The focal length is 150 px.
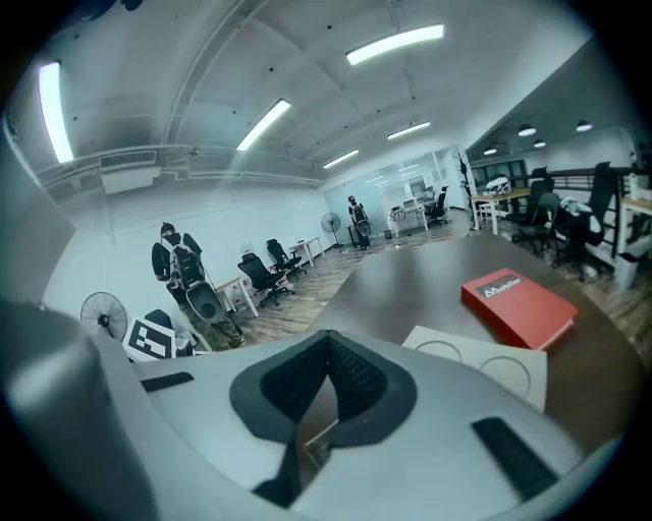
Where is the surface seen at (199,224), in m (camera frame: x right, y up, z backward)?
(-2.573, 0.653, -2.506)

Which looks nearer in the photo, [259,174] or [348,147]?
[259,174]

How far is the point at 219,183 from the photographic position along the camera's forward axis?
2.892m

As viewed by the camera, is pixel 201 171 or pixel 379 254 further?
pixel 201 171

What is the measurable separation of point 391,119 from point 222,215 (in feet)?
16.971

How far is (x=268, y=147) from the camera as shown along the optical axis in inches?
137.02

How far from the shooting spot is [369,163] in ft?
15.405

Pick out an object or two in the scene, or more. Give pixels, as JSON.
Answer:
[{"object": "person", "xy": [173, 261]}]

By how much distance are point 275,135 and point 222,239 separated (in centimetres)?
281.9

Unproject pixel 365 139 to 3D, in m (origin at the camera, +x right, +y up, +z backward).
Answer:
(1.274, 4.016, -4.430)

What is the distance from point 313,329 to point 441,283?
0.433 m

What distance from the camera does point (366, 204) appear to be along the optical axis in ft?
17.178

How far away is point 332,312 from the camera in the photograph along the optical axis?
19.63 inches

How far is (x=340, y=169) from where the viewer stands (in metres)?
5.189

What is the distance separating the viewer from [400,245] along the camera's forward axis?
3483mm

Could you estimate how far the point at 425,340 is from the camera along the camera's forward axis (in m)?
0.220

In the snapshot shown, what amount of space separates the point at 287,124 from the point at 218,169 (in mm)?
1904
